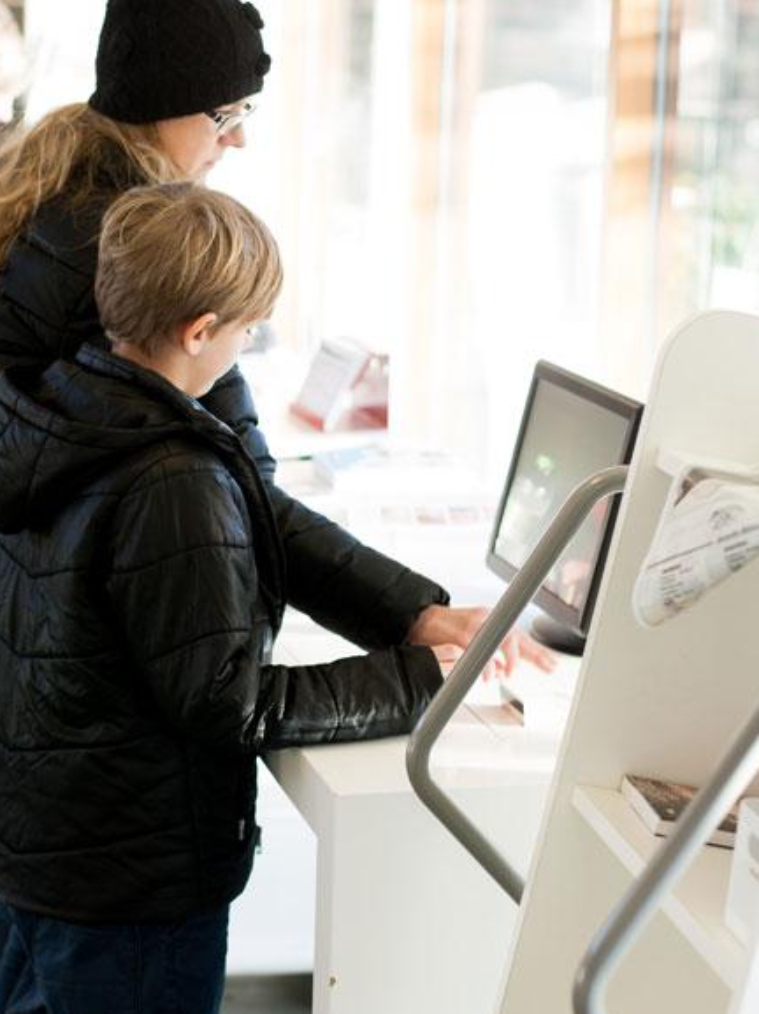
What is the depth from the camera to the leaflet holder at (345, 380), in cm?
396.9
